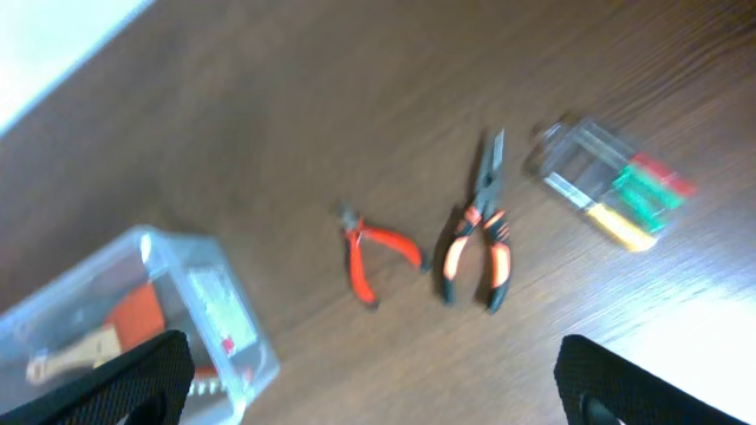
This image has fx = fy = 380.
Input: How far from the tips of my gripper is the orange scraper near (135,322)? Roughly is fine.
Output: 435 millimetres
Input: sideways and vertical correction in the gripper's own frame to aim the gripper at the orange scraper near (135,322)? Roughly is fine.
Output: left by 270 millimetres, then down by 220 millimetres
